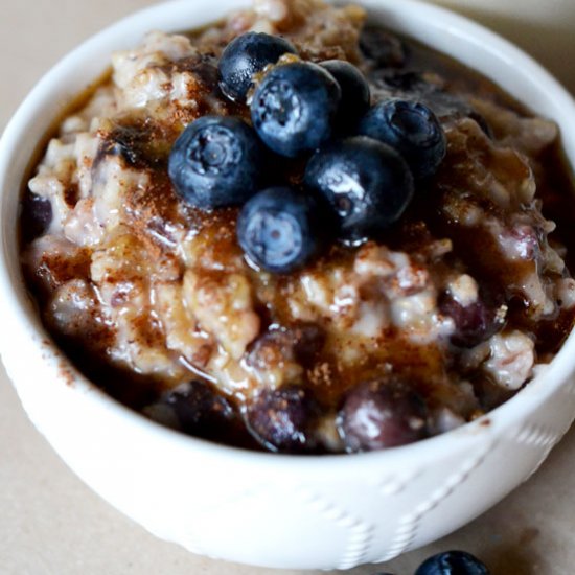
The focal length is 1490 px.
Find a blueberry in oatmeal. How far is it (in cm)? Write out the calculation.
Pixel: (361, 184)
Endpoints: (318, 152), (400, 214)
Apparent span = √((400 − 318)² + (214 − 152)²) = 103 px
Physical span ≈ 1.5 cm
Distance from the camera = focal length × physical span / apparent span = 1490 × 1.5 / 103 = 21.7 cm
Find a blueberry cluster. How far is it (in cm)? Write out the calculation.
Pixel: (313, 133)
Endpoints: (175, 145), (440, 162)
Apparent span = √((440 − 175)² + (162 − 145)²) = 266 px
Physical span ≈ 3.9 cm
Distance from the camera = focal length × physical span / apparent span = 1490 × 3.9 / 266 = 21.8 cm
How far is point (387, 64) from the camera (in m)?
0.284
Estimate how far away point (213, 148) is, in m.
0.219
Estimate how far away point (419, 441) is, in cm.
21.2
